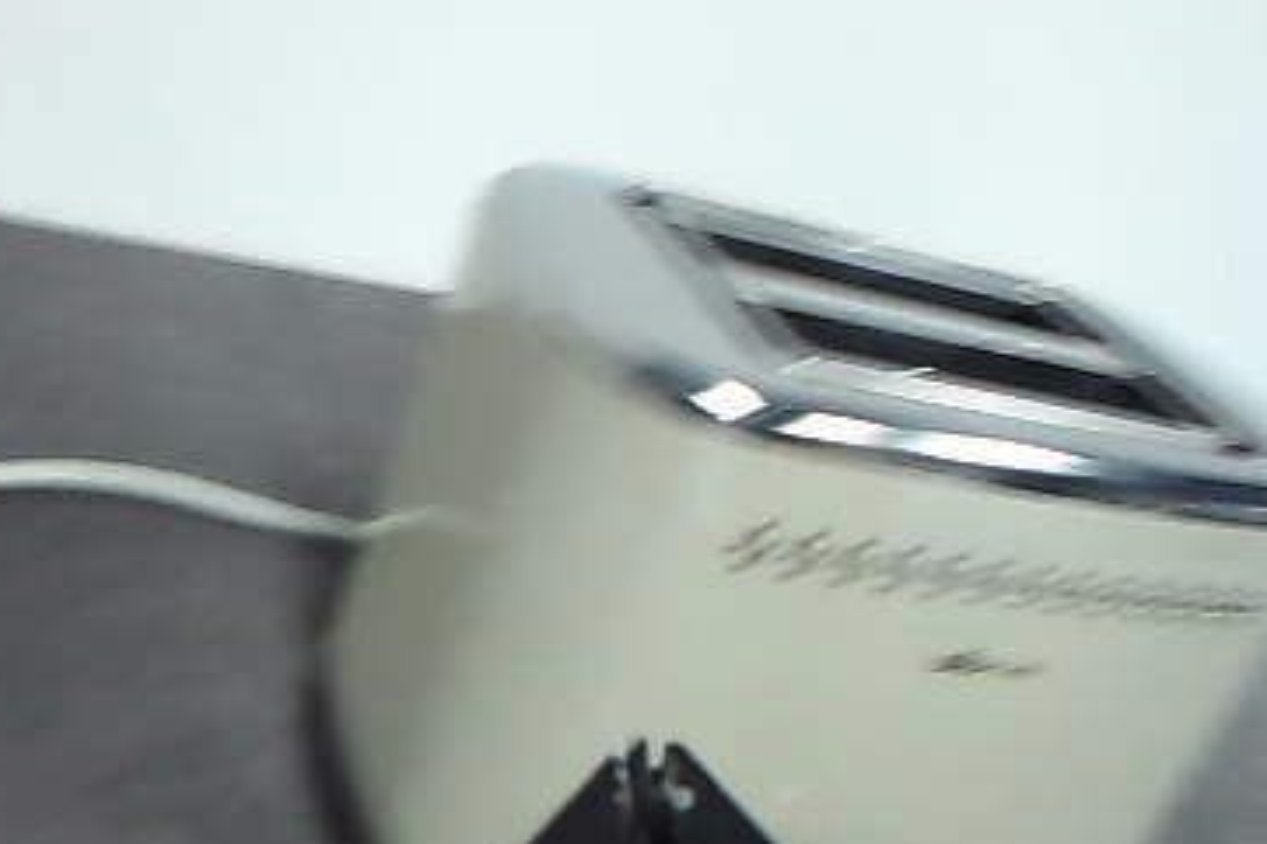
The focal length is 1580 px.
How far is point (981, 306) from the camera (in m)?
0.501
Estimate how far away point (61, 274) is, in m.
0.709
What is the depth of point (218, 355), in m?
0.694
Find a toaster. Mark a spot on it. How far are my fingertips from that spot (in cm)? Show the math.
Where the fingertips would meet: pixel (647, 799), depth ≈ 13.3 cm
Toaster: pixel (845, 513), depth ≈ 35.6 cm
Ahead = object depth - fingertip depth = 35.6 - 13.3 = 22.3 cm
Right of the fingertips ≈ 4.4 cm
Down from the fingertips ≈ -1.9 cm
Distance = √(ahead² + right² + down²) = √(22.3² + 4.4² + (-1.9)²) = 22.8 cm
